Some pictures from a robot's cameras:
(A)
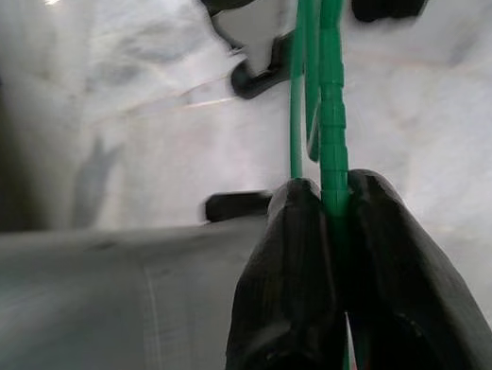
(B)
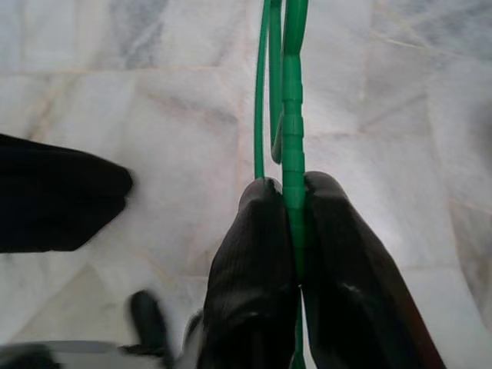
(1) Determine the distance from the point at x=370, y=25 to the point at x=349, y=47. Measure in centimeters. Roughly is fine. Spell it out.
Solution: six centimetres
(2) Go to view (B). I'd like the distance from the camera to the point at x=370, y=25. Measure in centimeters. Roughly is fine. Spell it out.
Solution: sixty-four centimetres
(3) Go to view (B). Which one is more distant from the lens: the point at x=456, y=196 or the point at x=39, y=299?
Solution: the point at x=39, y=299
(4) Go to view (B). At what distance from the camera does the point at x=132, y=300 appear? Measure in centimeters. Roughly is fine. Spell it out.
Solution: fifty-six centimetres
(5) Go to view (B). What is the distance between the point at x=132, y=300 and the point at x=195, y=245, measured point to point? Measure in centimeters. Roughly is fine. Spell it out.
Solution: fifteen centimetres
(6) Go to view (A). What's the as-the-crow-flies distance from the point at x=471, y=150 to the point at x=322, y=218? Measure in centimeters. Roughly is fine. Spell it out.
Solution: sixty-two centimetres
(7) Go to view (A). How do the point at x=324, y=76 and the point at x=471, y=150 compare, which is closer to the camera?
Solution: the point at x=324, y=76
